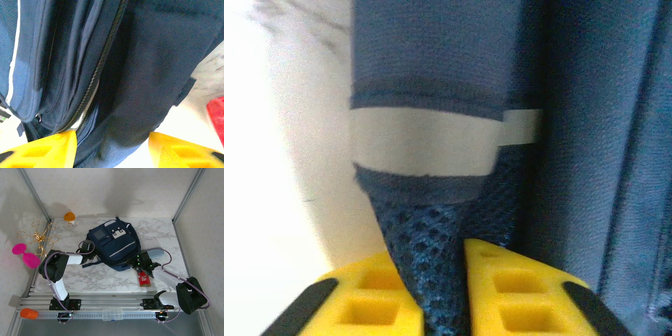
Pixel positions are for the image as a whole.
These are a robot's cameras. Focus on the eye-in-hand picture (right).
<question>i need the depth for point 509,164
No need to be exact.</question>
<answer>8 centimetres.</answer>
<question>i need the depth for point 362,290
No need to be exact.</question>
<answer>6 centimetres.</answer>
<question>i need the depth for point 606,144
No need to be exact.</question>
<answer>7 centimetres.</answer>
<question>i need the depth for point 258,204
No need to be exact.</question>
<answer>6 centimetres.</answer>
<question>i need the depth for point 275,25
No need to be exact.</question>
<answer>6 centimetres.</answer>
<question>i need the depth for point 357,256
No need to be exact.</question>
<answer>8 centimetres.</answer>
